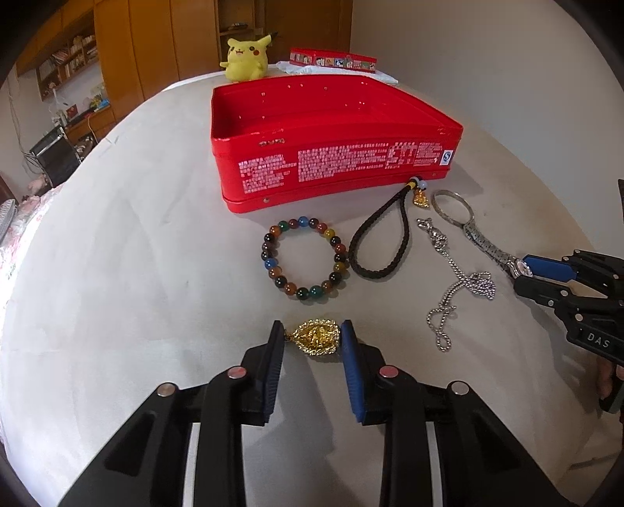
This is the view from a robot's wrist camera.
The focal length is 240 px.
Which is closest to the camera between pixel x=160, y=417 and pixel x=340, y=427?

pixel x=160, y=417

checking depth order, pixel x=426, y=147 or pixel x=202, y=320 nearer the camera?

pixel x=202, y=320

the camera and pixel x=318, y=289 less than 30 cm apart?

Yep

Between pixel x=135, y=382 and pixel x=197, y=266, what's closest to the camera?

pixel x=135, y=382

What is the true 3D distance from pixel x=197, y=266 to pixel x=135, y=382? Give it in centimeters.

9.1

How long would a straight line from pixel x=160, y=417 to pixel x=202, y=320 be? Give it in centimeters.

8.5

